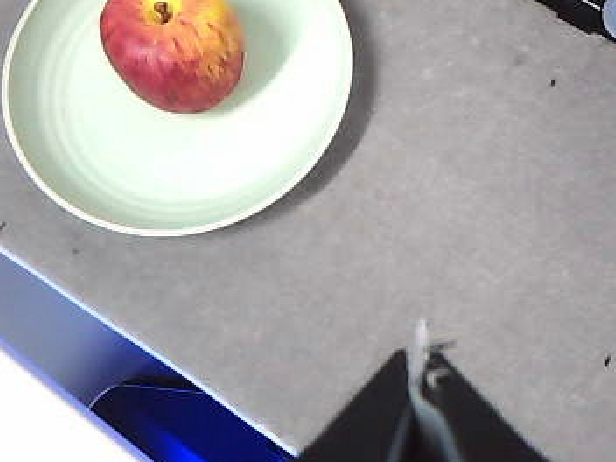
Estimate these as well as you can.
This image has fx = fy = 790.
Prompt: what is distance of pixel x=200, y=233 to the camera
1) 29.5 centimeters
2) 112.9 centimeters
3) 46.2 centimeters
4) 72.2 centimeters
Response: 3

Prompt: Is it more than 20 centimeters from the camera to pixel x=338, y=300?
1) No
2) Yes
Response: 2

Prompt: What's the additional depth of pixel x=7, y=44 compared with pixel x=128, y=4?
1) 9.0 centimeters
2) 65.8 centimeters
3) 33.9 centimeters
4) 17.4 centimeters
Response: 1

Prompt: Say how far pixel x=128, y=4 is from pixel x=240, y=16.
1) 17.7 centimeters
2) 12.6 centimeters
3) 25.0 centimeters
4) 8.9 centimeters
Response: 4

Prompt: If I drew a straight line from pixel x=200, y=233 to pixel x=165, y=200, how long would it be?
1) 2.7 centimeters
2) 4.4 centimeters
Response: 1

